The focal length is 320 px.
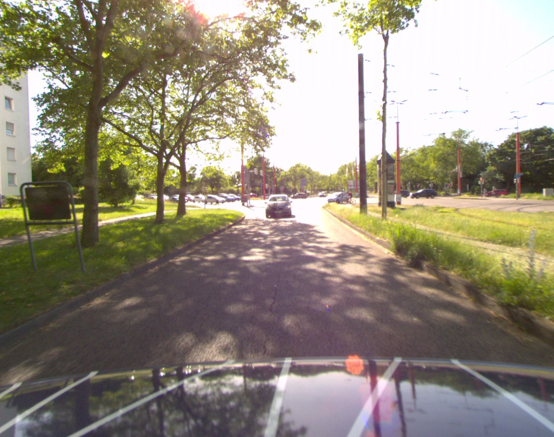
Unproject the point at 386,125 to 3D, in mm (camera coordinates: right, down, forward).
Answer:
(4164, -3507, 11792)

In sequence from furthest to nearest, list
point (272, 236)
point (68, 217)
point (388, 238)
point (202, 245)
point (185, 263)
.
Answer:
point (272, 236) → point (202, 245) → point (388, 238) → point (185, 263) → point (68, 217)

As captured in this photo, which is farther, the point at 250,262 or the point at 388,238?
the point at 388,238

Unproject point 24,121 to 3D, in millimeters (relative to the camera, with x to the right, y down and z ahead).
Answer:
(-29050, -11318, 37944)

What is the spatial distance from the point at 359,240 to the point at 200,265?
5589 millimetres

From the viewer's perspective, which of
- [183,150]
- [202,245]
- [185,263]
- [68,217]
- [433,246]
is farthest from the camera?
[183,150]

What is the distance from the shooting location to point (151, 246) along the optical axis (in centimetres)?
949

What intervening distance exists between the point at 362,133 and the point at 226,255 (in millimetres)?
10139

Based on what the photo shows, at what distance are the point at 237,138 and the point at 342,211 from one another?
41.5 feet

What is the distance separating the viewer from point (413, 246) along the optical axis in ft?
25.0

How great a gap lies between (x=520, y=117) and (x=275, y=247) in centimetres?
5489

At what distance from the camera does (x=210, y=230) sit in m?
13.9

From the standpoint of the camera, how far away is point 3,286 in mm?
5997

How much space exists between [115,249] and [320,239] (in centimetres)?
653

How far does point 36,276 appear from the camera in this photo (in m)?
6.46

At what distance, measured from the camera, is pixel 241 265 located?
7.98 metres

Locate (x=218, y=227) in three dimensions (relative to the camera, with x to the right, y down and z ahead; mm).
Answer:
(-2579, 379, 14805)

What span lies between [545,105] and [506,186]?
220ft

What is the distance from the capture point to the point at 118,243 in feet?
35.9

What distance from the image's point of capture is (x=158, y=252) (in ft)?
28.8

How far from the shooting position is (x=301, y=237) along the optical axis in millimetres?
12397

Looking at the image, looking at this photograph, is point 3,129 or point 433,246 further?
point 3,129

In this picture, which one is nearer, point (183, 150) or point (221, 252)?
point (221, 252)
